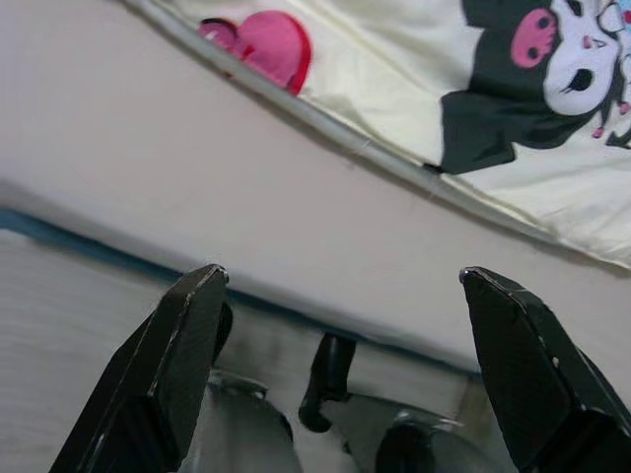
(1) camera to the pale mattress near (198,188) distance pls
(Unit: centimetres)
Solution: About 28.4 cm.
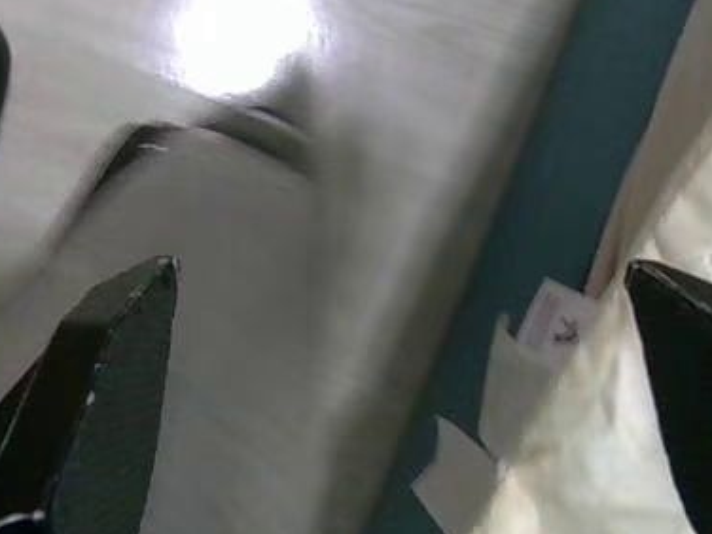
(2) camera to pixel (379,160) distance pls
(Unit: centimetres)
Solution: About 61.8 cm.
